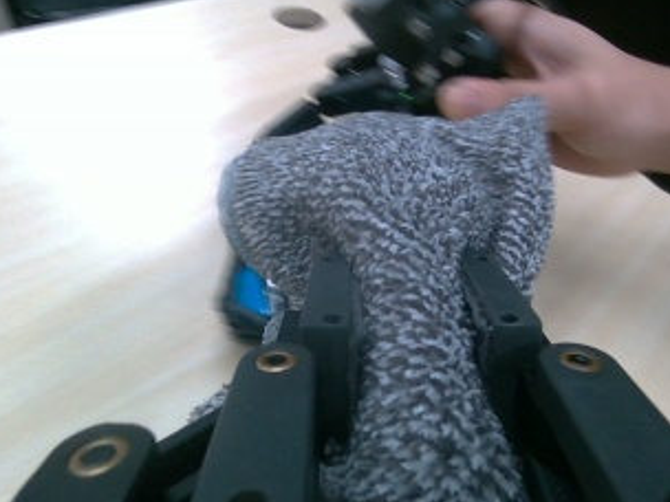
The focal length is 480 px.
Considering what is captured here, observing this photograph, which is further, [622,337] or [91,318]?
[622,337]

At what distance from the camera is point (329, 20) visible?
0.48 metres

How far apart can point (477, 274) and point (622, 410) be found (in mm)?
38

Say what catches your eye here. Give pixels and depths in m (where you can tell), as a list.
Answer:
- cloth (406, 212)
- blue car (247, 293): 0.222 m

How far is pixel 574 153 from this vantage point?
21.6 centimetres

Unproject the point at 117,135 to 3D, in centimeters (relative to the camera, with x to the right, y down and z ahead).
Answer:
(-14.5, -7.8, 32.8)

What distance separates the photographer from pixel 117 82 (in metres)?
0.37

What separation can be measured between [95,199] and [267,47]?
0.722ft

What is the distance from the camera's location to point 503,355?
0.08 meters

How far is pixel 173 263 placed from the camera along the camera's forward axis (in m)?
0.27

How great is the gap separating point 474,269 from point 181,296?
192 millimetres

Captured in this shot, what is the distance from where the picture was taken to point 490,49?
20.7cm

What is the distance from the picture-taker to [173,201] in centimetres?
29.5

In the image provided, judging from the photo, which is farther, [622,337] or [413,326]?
[622,337]

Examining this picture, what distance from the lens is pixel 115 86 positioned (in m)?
0.36

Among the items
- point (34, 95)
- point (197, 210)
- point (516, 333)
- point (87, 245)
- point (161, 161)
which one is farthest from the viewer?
point (34, 95)

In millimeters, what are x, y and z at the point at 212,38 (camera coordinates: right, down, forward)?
(-107, -187, 425)

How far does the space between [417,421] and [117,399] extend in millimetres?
183
